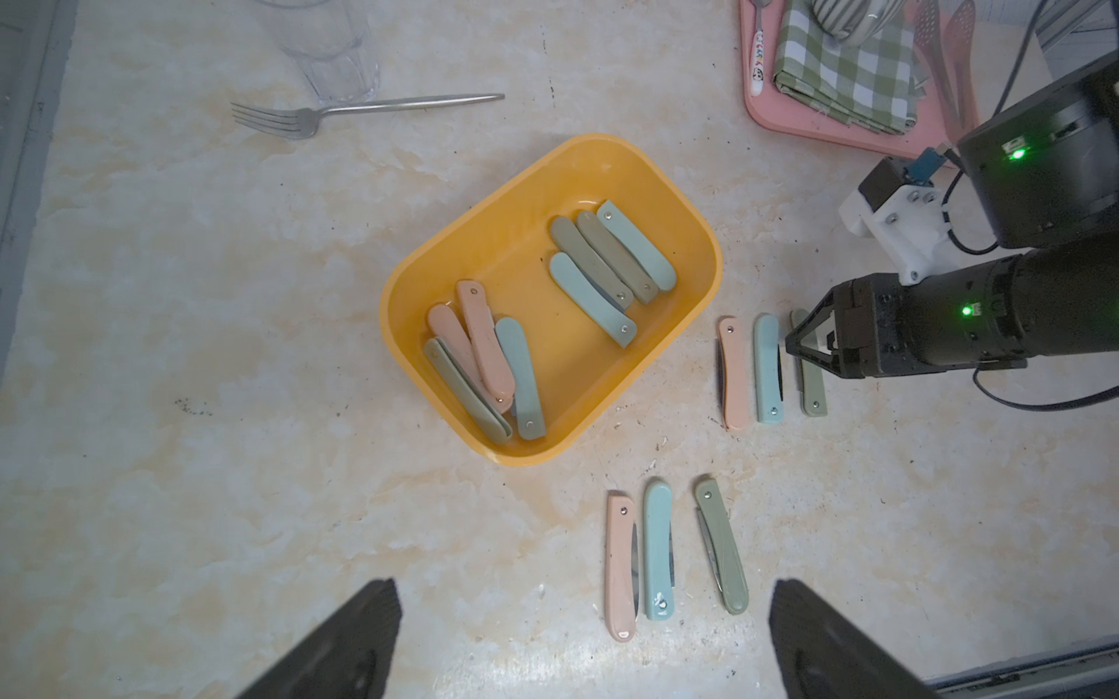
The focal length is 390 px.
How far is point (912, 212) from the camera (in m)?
0.269
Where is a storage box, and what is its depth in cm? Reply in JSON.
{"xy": [521, 200], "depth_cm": 31.8}
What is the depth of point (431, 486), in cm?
29.4
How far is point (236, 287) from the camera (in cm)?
30.1
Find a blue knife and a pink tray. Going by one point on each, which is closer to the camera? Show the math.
Blue knife: pixel (767, 370), depth ≈ 35.9 cm
Pink tray: pixel (764, 115), depth ≈ 42.6 cm
Depths: 35.9 < 42.6
Closer to the camera: blue knife
